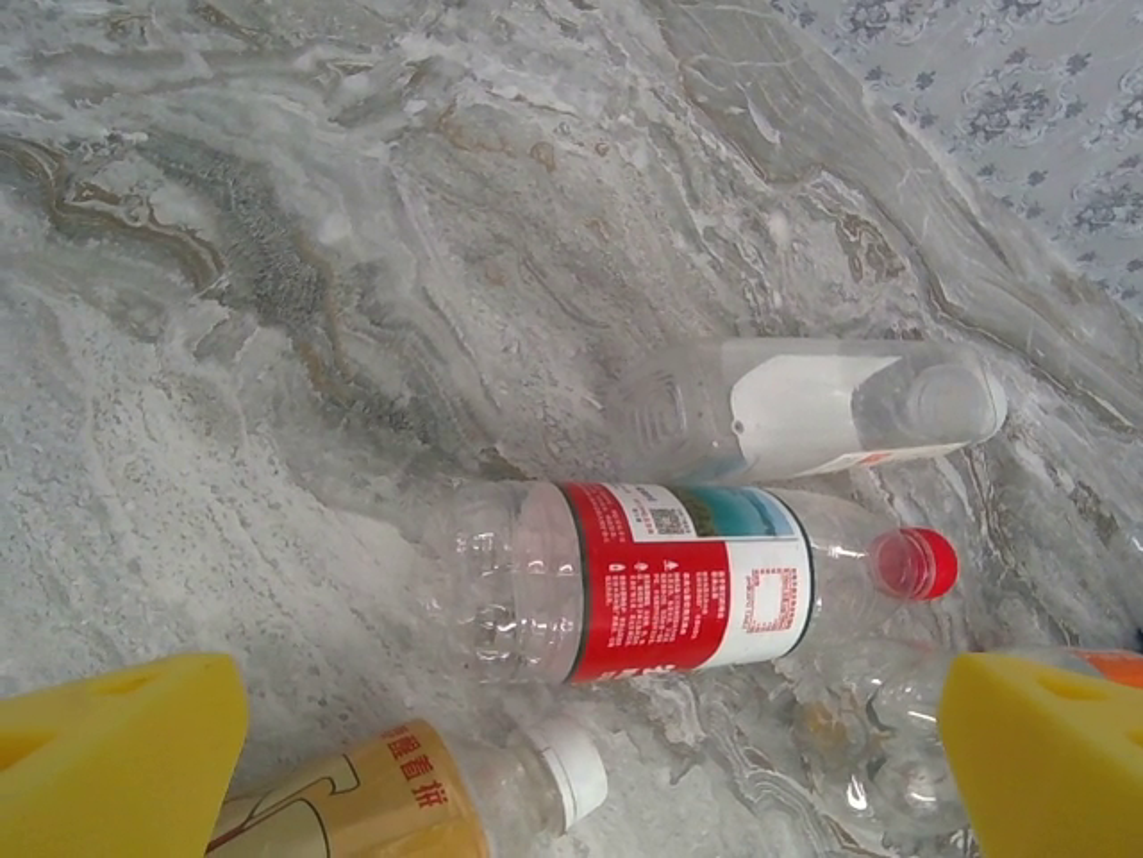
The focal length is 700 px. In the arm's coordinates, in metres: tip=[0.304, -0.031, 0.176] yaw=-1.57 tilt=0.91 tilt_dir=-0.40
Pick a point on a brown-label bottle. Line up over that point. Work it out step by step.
Brown-label bottle: pixel (402, 805)
Going straight down, the gripper lands at: (367, 698)
Gap right in the picture ≈ 0.001 m
Gap up in the picture ≈ -0.026 m
Picture right, in the arm's axes = (cos(yaw), sin(yaw)) = (cos(-1.57), sin(-1.57)) = (0.001, -1.000)
Picture up, in the arm's axes = (-sin(yaw), cos(yaw)) = (1.000, 0.001)
Move = gap right × picture right + gap up × picture up = 0.001 × (0.001, -1.000) + (-0.026) × (1.000, 0.001) = (-0.026, -0.001) m
Goal = tip + move = (0.304, -0.031) + (-0.026, -0.001) = (0.278, -0.032) m
Length of the move = √((-0.026)² + (-0.001)²) = 0.026 m
Lined up before the move (within 0.02 m)? 0.026 ≥ 0.02, so no
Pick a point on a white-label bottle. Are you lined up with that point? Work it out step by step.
White-label bottle: pixel (813, 413)
Going straight down, the gripper lands at: (367, 698)
Gap right in the picture ≈ 0.151 m
Gap up in the picture ≈ 0.106 m
Picture right, in the arm's axes = (cos(yaw), sin(yaw)) = (cos(-1.57), sin(-1.57)) = (0.001, -1.000)
Picture up, in the arm's axes = (-sin(yaw), cos(yaw)) = (1.000, 0.001)
Move = gap right × picture right + gap up × picture up = 0.151 × (0.001, -1.000) + 0.106 × (1.000, 0.001) = (0.106, -0.151) m
Goal = tip + move = (0.304, -0.031) + (0.106, -0.151) = (0.410, -0.182) m
Length of the move = √(0.106² + (-0.151)²) = 0.184 m
Lined up (within 0.02 m)? 0.184 ≥ 0.02, so no
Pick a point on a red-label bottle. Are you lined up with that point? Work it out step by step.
Red-label bottle: pixel (688, 581)
Going straight down, the gripper lands at: (367, 698)
Gap right in the picture ≈ 0.086 m
Gap up in the picture ≈ 0.035 m
Picture right, in the arm's axes = (cos(yaw), sin(yaw)) = (cos(-1.57), sin(-1.57)) = (0.001, -1.000)
Picture up, in the arm's axes = (-sin(yaw), cos(yaw)) = (1.000, 0.001)
Move = gap right × picture right + gap up × picture up = 0.086 × (0.001, -1.000) + 0.035 × (1.000, 0.001) = (0.035, -0.086) m
Goal = tip + move = (0.304, -0.031) + (0.035, -0.086) = (0.339, -0.117) m
Length of the move = √(0.035² + (-0.086)²) = 0.093 m
Lined up (within 0.02 m)? 0.093 ≥ 0.02, so no
